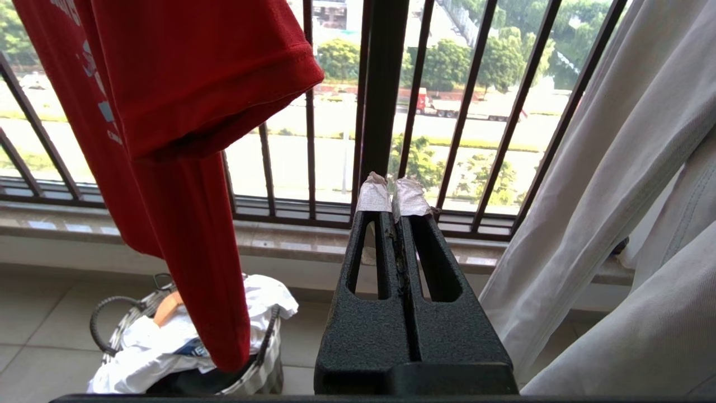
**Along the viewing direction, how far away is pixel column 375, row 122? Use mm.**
889 mm or so.

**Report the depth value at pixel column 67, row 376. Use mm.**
About 1100 mm from the camera.

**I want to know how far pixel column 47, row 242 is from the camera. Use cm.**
About 124.5 cm.

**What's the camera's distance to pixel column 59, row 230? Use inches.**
Pixel column 59, row 230 sits about 46.2 in away.

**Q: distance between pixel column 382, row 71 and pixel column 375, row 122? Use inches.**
Around 4.8 in, point to point.

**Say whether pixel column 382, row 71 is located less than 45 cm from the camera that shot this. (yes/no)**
No.

